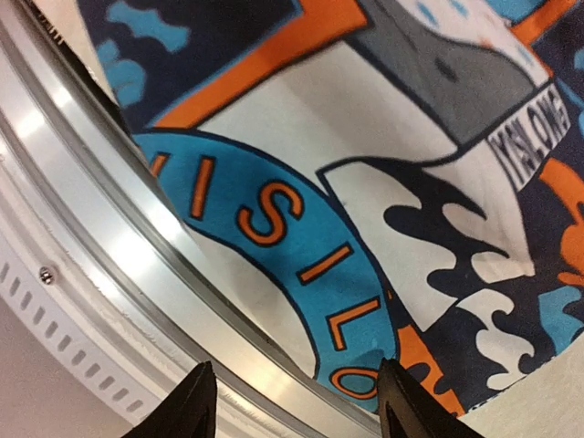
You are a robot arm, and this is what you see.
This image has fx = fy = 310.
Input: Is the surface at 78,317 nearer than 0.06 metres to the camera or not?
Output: No.
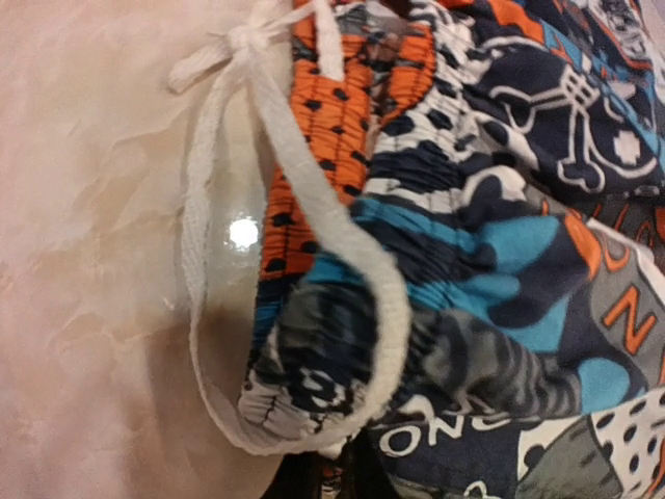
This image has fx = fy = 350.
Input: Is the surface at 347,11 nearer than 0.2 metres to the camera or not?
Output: Yes.
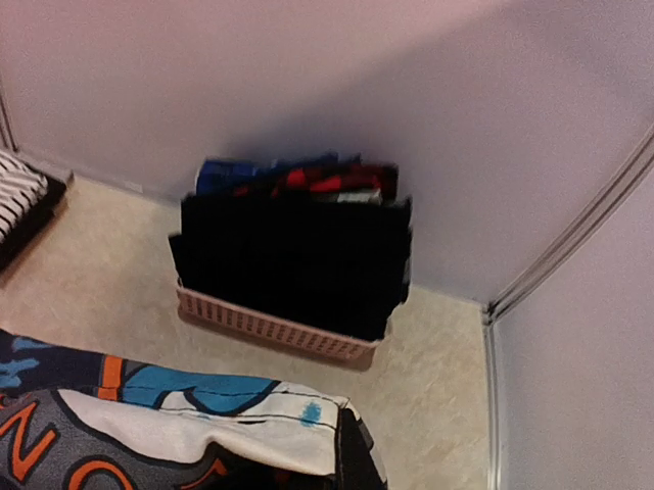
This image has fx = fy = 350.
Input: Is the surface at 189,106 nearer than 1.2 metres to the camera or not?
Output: Yes.
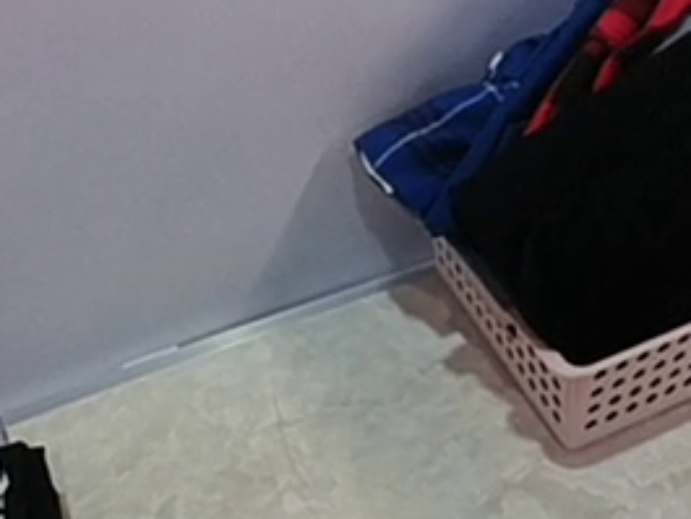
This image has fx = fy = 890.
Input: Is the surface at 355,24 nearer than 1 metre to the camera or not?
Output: Yes.
